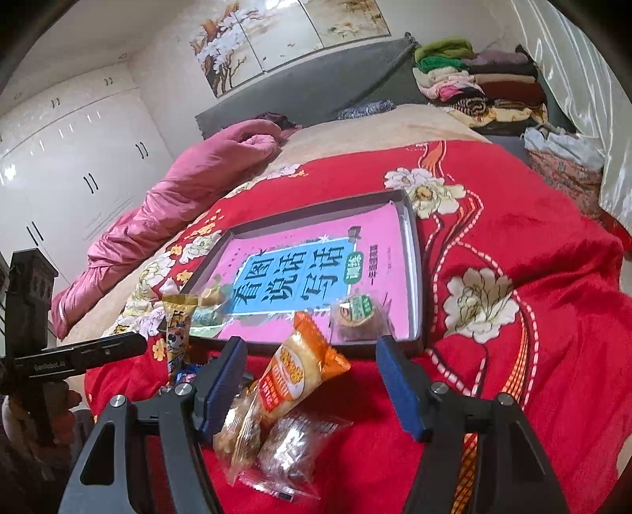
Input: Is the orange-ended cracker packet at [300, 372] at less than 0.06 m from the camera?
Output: no
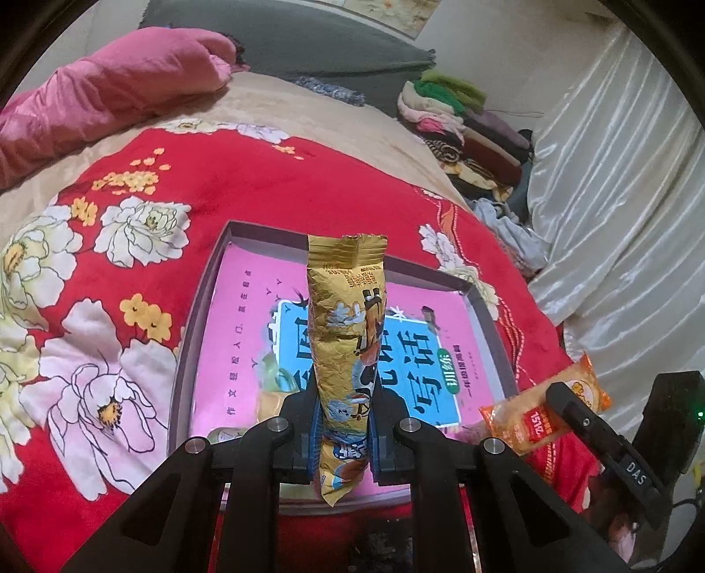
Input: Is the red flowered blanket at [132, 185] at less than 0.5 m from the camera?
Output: yes
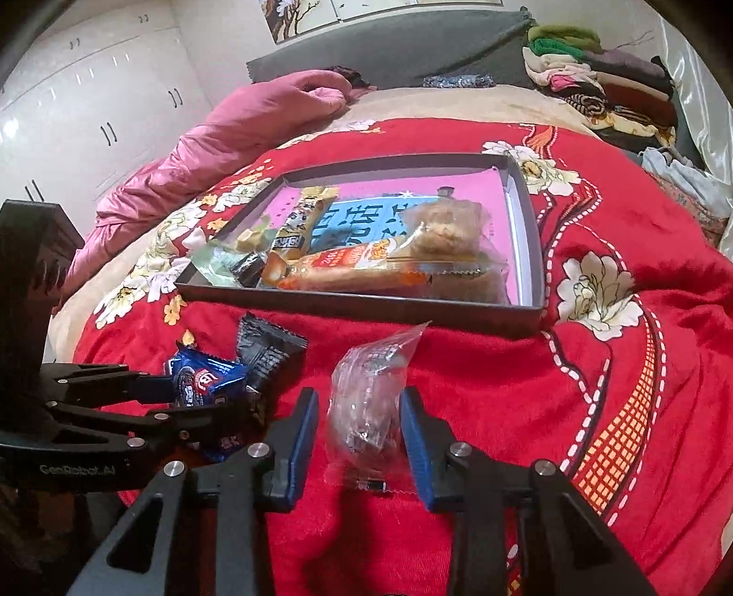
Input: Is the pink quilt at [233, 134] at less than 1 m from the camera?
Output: yes
